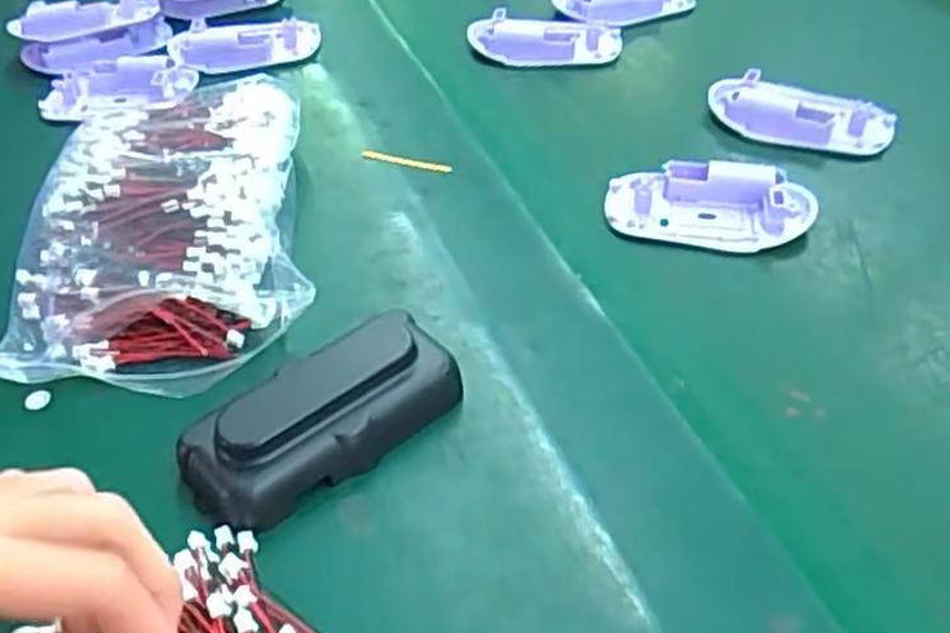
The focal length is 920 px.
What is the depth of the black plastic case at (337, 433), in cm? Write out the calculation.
Edge pixels: (193, 502), (448, 351)
Actual span ≈ 11.1 cm
Span in the image = √((448 − 193)² + (502 − 351)²) = 296 px
Distance = focal length × actual span ÷ span in the image = 920 × 11.1 ÷ 296 = 34.5 cm
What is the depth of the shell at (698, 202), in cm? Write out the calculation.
Edge pixels: (605, 195), (819, 214)
Actual span ≈ 10.5 cm
Span in the image = √((819 − 605)² + (214 − 195)²) = 215 px
Distance = focal length × actual span ÷ span in the image = 920 × 10.5 ÷ 215 = 44.9 cm
